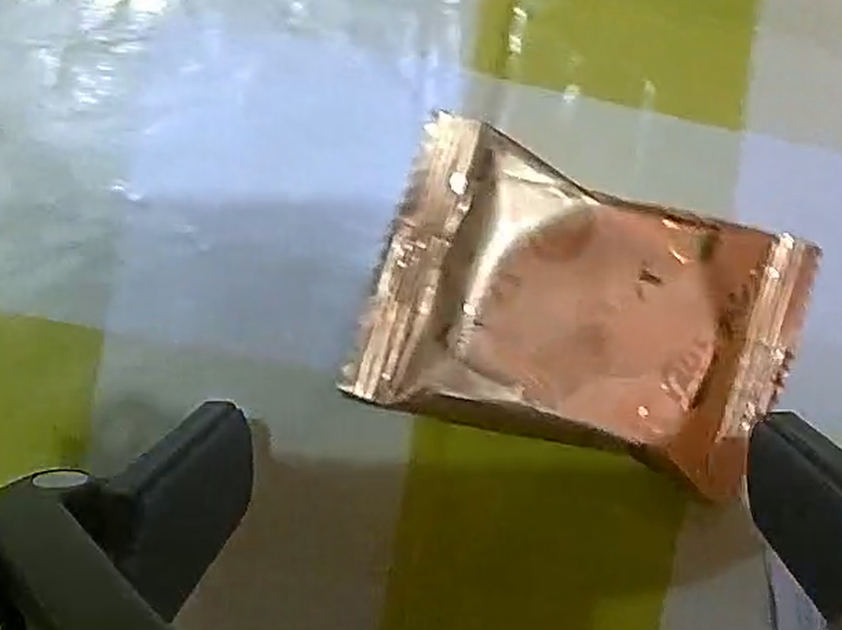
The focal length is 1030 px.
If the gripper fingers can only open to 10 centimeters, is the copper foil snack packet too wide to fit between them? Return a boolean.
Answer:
false
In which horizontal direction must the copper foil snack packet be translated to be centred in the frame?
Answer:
left
